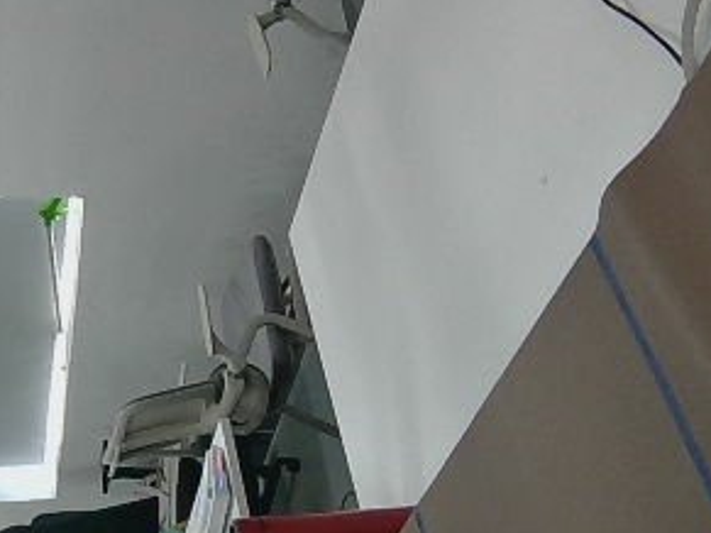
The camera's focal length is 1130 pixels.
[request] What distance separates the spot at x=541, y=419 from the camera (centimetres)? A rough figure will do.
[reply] 88 centimetres
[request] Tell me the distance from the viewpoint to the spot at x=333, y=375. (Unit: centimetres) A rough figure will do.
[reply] 162 centimetres
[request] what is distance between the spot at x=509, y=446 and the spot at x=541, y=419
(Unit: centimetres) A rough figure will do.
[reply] 6 centimetres
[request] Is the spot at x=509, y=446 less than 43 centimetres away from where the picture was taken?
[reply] nope
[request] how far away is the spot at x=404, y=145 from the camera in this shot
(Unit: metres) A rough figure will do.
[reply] 1.38 metres
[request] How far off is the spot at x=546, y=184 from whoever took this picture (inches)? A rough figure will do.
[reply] 42 inches
